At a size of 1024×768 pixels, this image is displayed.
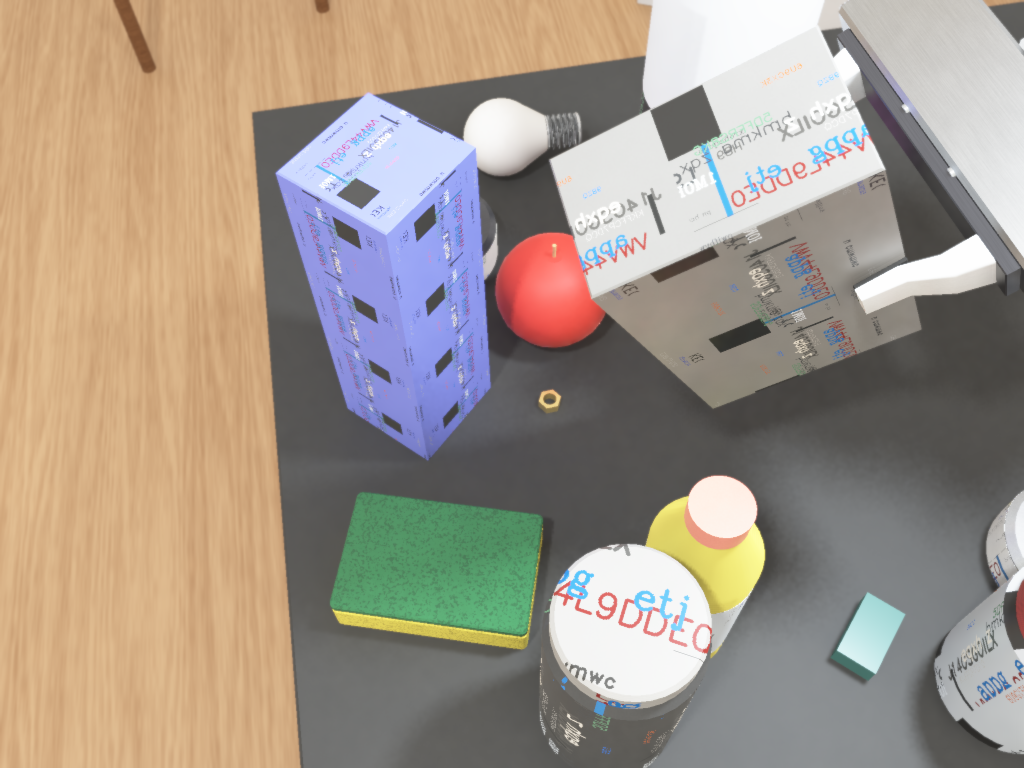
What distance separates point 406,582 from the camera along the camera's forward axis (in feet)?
1.752

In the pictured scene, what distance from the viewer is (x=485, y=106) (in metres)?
0.704

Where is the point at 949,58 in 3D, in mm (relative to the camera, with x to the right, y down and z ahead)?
(172, -128, 377)

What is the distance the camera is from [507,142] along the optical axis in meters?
0.697

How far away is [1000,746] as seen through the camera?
1.641 ft

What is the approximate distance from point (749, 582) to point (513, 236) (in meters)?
0.346

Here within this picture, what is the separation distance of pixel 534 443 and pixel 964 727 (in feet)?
0.944

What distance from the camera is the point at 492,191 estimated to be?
73.2cm

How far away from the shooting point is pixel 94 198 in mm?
1750

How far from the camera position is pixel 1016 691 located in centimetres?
45.3

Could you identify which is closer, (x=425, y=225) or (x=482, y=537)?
(x=425, y=225)

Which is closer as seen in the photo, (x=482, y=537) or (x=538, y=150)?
(x=482, y=537)

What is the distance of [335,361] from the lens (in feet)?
1.902

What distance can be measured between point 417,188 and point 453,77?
156.3 centimetres

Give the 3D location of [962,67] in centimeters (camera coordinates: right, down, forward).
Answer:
(17.6, -12.3, 37.4)

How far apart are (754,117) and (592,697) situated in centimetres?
23.2

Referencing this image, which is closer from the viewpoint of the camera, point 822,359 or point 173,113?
point 822,359
